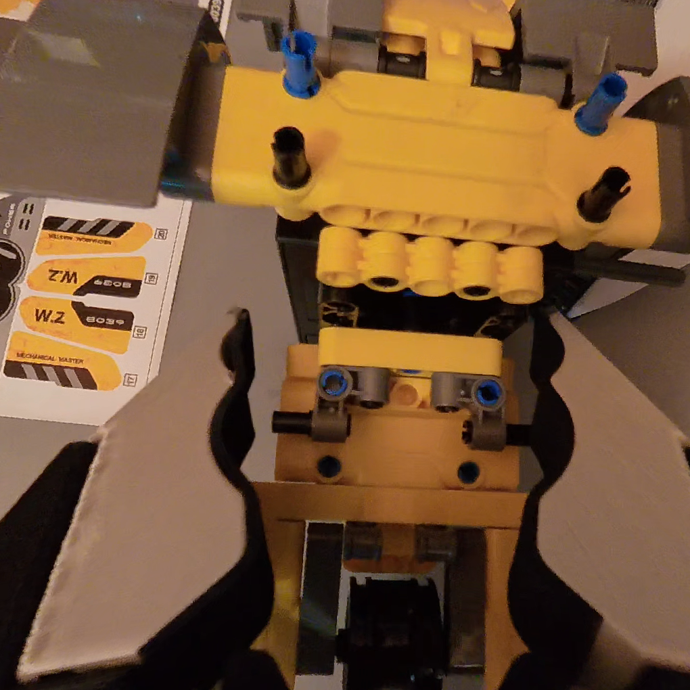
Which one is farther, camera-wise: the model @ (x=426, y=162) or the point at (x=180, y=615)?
The model @ (x=426, y=162) sits farther back.
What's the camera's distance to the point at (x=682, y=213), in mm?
Depth: 86 mm.
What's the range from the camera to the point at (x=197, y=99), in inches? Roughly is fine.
It's about 4 in away.
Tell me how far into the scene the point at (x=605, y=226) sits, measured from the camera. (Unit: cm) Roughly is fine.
The camera is 9 cm from the point at (x=605, y=226).
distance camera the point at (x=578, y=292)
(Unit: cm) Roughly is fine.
I'd say 11 cm.
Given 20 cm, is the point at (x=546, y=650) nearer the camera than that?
Yes
